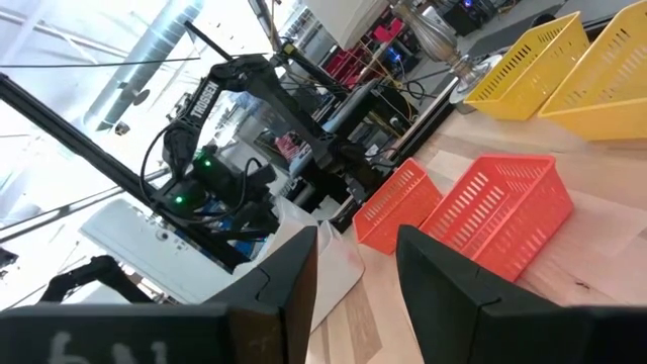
the spot at 130,85–the spot at 588,176 distance (centimeters) ... 397
the spot at 593,294 camera range (centimeters) ... 24
more distant: the spot at 21,144 or the spot at 130,85 ... spot at 130,85
measured depth of the spot at 179,24 (centimeters) ... 340
distance from the spot at 21,144 to the spot at 381,321 (centimeters) ... 382
distance camera to the spot at 381,321 (centimeters) ... 42
deeper of the spot at 77,214 and the spot at 588,176 ... spot at 77,214
